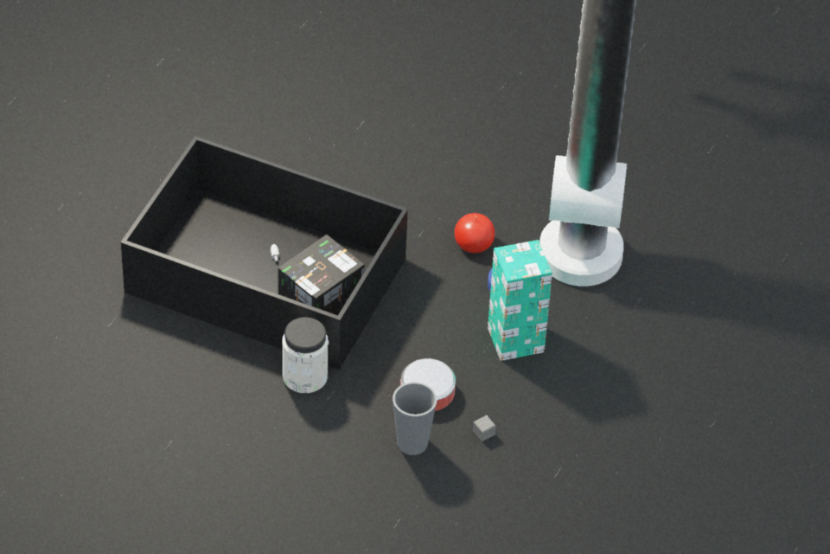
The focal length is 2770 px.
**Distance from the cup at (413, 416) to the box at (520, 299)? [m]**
0.27

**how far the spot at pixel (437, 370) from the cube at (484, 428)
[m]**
0.13

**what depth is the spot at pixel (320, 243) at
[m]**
4.43

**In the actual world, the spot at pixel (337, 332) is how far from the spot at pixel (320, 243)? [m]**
0.20

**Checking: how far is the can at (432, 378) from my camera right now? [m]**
4.30

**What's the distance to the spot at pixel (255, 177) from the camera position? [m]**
4.52

